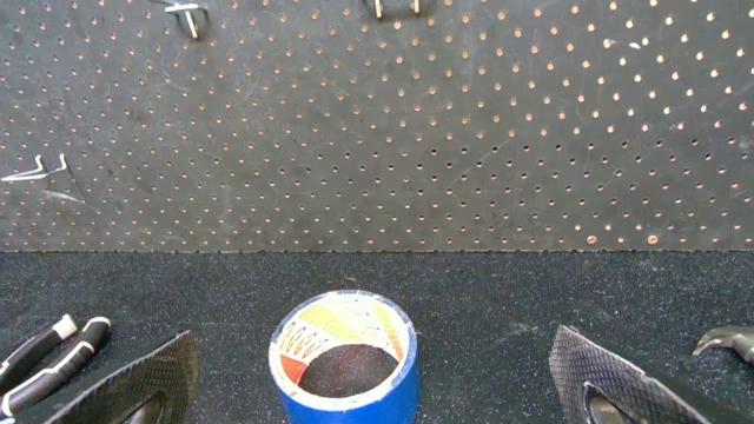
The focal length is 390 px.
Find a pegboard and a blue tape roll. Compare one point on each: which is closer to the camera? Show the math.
Pegboard: pixel (485, 124), depth ≈ 32.4 cm
Blue tape roll: pixel (385, 404), depth ≈ 20.2 cm
Depths: 20.2 < 32.4
Closer to the camera: blue tape roll
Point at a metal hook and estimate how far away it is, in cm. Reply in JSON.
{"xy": [25, 176], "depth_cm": 40.8}
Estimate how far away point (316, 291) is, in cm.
35.0
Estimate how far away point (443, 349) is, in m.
0.281
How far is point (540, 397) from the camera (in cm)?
24.1
